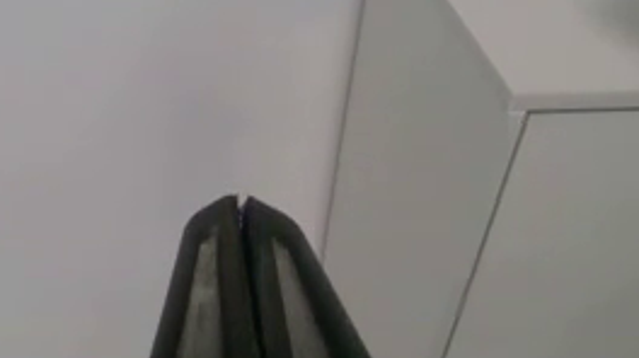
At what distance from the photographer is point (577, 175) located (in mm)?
450

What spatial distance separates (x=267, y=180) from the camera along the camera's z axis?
2.621 feet

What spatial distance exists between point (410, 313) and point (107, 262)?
379mm

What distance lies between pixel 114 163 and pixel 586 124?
0.462m

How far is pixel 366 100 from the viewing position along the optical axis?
2.292 ft

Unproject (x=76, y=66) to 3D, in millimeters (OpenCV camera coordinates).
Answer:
(-216, -100, 683)

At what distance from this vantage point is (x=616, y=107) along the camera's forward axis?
43.0cm

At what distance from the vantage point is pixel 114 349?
91.5 centimetres

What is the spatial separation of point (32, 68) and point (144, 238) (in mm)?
224

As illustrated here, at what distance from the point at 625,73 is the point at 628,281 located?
0.142m

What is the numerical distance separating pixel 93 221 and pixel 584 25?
0.504m

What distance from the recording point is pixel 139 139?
0.741m

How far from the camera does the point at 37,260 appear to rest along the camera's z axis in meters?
0.805

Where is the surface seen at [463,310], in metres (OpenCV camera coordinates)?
(0.086, 0.082, 0.501)

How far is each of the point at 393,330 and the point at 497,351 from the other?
0.109 metres

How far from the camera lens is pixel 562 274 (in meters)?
0.494

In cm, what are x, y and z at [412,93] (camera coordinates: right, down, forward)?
(6.1, -5.9, 58.0)

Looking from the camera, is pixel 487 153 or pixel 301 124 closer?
pixel 487 153

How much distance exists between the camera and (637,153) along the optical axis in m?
0.449

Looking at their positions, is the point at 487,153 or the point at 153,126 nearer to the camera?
the point at 487,153
